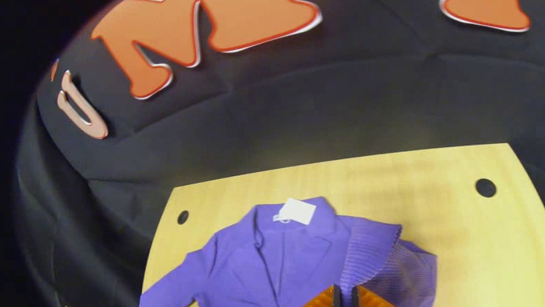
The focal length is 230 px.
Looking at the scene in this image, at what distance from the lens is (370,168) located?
1.599ft

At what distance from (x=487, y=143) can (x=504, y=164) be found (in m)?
0.08

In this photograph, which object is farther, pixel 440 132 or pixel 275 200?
pixel 275 200

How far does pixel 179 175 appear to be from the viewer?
2.231 ft

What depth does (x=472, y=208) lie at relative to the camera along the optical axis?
0.964 ft

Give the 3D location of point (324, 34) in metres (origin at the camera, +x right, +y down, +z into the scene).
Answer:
(0.050, -0.177, 0.244)

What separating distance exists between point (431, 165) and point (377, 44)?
356mm

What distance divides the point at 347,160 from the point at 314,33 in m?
0.38

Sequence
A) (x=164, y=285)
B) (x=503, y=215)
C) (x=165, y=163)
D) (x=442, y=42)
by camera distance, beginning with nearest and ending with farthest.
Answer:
(x=442, y=42)
(x=503, y=215)
(x=164, y=285)
(x=165, y=163)

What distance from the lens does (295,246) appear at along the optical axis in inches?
16.06

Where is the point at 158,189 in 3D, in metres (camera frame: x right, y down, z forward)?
(-0.441, 0.123, 0.752)

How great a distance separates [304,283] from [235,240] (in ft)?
0.67

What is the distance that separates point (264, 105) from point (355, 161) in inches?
11.29

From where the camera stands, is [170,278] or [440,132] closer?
[440,132]

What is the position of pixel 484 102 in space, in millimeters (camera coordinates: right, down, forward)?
(359, -135, 256)

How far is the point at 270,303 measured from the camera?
1.025 feet

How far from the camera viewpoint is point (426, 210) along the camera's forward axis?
34.4cm

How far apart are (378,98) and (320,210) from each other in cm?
27.6

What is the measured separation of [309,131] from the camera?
440 mm

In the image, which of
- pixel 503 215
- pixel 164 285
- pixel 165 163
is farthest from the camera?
pixel 165 163

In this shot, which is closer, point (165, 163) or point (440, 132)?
point (440, 132)

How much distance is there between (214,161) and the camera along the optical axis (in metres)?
0.58

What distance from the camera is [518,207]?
230mm
